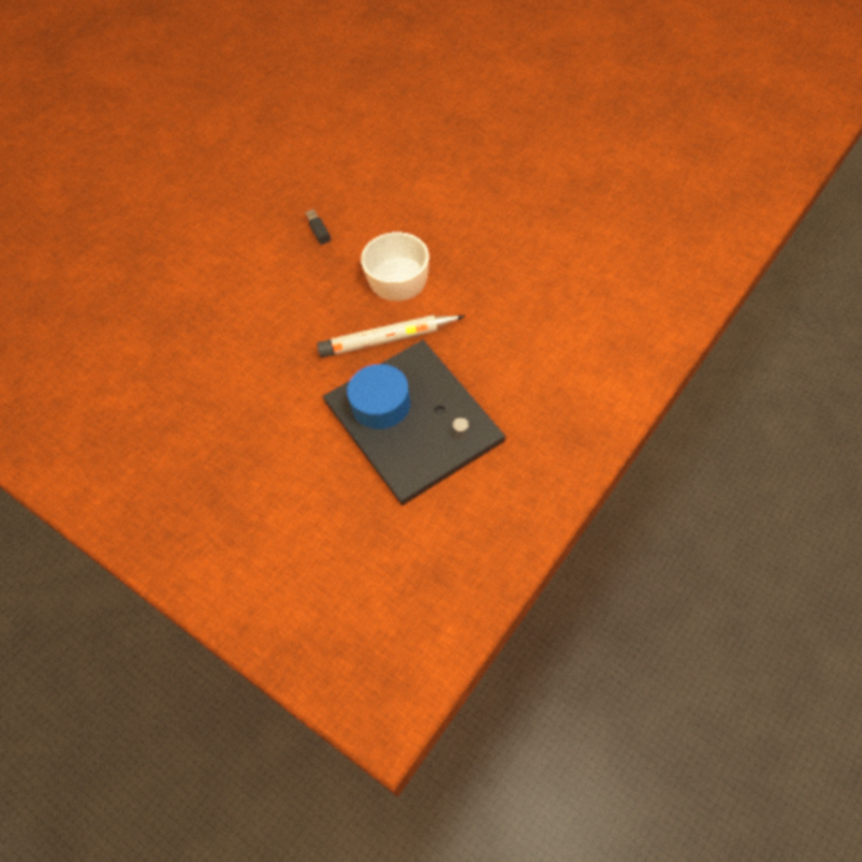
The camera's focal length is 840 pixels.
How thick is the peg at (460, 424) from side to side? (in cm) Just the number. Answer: 1
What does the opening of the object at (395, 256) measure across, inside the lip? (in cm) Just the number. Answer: 5
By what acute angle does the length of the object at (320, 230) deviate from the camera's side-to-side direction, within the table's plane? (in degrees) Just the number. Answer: 65
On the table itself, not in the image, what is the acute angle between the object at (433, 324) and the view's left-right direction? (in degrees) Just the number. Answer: 14
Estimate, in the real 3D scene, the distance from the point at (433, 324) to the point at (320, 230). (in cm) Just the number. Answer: 15
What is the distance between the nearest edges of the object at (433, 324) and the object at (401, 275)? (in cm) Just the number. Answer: 3
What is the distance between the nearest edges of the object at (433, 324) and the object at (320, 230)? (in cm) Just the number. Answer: 12
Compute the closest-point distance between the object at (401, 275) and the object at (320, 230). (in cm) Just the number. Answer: 5
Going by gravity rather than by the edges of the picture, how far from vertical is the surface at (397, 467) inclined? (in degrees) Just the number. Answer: 90
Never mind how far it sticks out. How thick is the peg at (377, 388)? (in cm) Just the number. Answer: 5
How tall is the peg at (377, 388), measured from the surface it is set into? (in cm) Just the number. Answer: 2
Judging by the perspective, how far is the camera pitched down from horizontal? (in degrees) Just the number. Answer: 58
